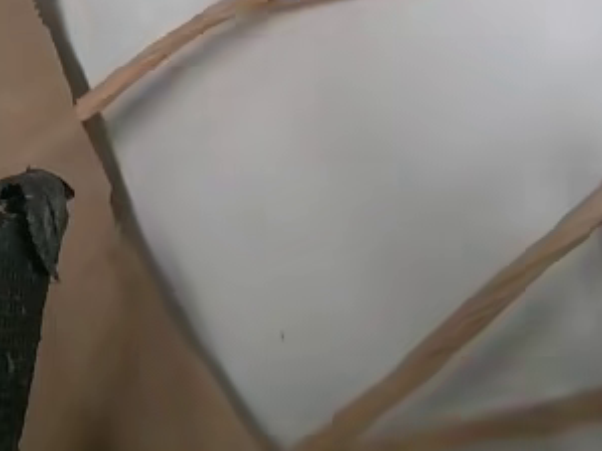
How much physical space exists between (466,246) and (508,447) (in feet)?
0.09

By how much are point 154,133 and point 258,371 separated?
0.154ft

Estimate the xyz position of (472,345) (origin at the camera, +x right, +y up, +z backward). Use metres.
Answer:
(0.023, -0.016, -0.112)

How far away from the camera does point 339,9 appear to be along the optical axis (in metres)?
0.13

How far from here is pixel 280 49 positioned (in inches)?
5.31

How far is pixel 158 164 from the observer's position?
0.454ft

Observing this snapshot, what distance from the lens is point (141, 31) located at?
14.6cm

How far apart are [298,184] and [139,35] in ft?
0.15

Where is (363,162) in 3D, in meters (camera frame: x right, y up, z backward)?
(0.010, 0.010, -0.125)

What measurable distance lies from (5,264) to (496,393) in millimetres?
65

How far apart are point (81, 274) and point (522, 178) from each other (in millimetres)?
69

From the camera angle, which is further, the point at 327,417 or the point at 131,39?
the point at 131,39

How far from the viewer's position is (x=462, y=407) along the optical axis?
0.362 ft

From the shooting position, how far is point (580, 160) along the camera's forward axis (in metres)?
0.11

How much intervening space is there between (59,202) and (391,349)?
5.0 centimetres

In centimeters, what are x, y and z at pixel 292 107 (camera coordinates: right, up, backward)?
(-0.1, 2.0, -13.2)

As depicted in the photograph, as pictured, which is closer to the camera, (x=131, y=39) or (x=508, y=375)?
(x=508, y=375)

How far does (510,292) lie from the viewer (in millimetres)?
111

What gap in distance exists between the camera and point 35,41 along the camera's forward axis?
0.14m

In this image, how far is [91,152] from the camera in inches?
5.33
